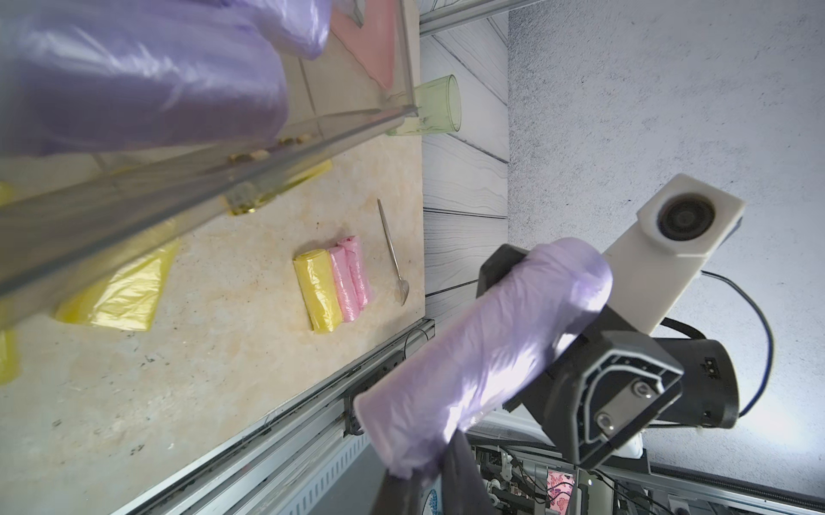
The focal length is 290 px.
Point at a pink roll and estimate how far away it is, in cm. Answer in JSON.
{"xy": [345, 288], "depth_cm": 41.7}
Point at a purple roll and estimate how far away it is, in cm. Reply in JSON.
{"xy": [422, 417], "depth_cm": 7.5}
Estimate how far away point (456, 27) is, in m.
0.706
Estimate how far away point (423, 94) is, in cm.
50.2
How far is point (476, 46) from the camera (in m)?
0.705
